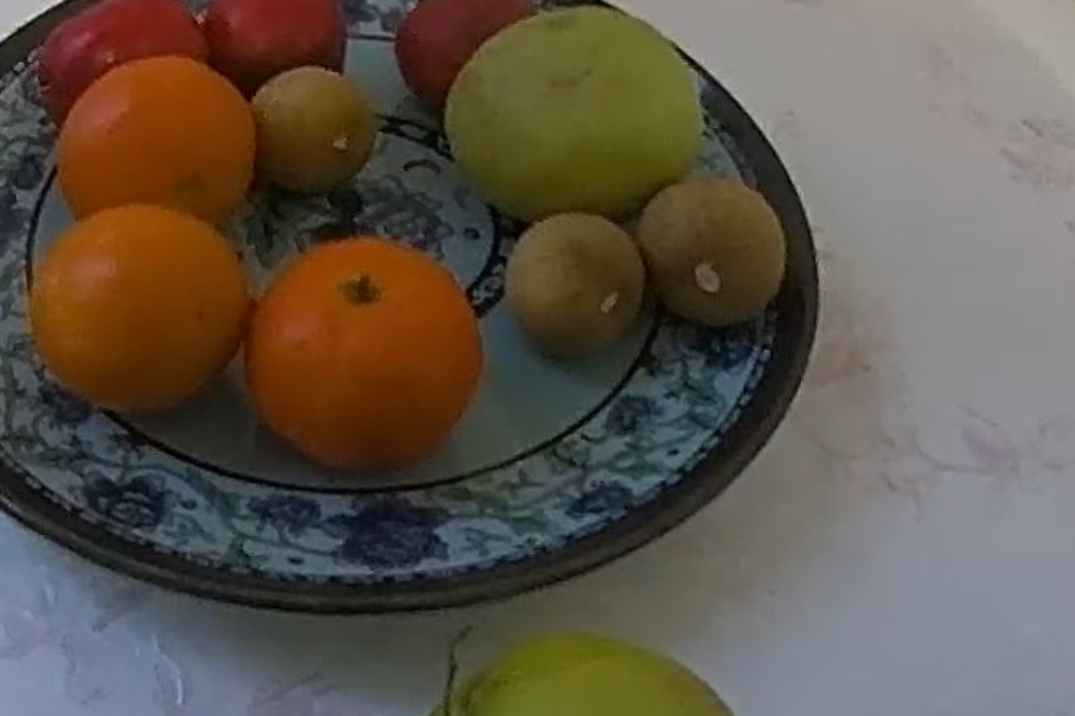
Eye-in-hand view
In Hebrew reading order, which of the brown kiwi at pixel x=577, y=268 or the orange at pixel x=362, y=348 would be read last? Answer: The orange.
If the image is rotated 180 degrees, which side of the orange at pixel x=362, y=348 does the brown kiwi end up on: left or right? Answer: Left.
